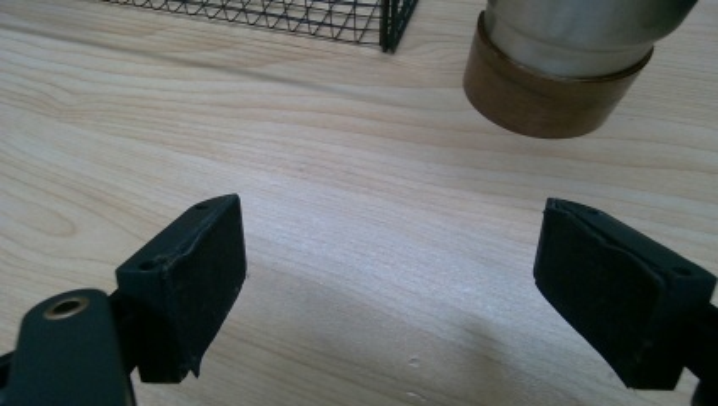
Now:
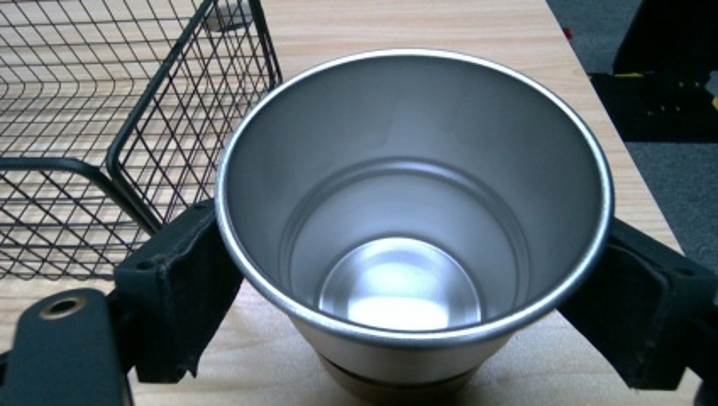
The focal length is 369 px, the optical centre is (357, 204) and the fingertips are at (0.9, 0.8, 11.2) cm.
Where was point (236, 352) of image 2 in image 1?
[404, 89]
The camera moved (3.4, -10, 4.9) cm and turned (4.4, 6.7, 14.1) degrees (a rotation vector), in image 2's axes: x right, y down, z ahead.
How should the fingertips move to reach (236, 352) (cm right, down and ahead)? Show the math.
In image 1: (404, 89)
Lens distortion: small
Corrected for the turn = (404, 89) rotated by (-4.4, -6.7, -14.1) degrees = (335, 117)
Disparity in y = 117 - 352 = -235 px
Pixels from centre = 117 - 204 = -87 px
Depth = (focal length * move down - pixels from centre * move ahead) / disparity = (369 * (-10) - (-87) * 4.9) / (-235) = (-3690 - (-426.3)) / (-235) = -3263.7 / (-235) = 13.9 cm
Right of the camera = (x - centre x) * depth / focal length = (236 - 357) * 13.9 / 369 = -4.6 cm
Down from the camera = (y - centre y) * depth / focal length = (352 - 204) * 13.9 / 369 = 5.6 cm
From the fingertips = (right, down, depth) - fingertips = (-4.6, 5.6, 13.9) - (0.9, 0.8, 11.2) = (-5.5, 4.8, 2.7) cm
Would the fingertips close on that exact spot? no
